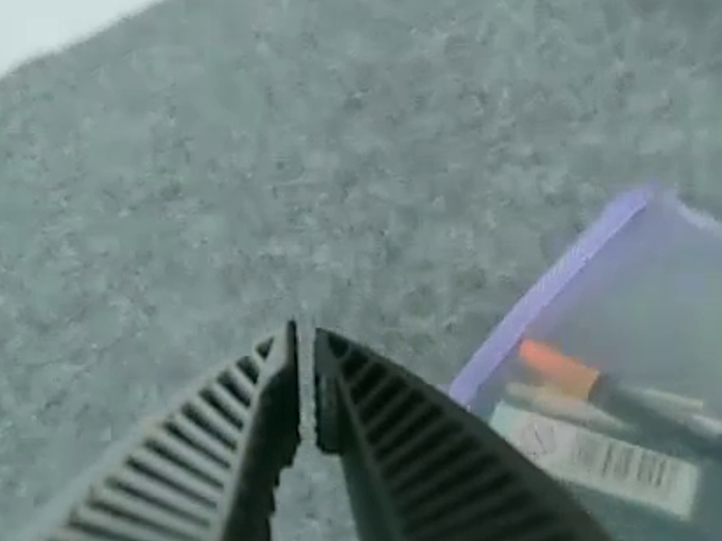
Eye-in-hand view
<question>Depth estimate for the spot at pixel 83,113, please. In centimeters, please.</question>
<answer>44</answer>
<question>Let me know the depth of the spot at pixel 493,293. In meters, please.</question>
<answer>0.30</answer>
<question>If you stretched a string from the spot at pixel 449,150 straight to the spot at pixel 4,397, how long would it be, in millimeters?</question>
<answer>216</answer>
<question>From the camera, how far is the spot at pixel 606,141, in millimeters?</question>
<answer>320</answer>
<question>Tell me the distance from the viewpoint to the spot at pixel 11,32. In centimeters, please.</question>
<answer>47</answer>
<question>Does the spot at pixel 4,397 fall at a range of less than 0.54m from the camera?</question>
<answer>yes</answer>
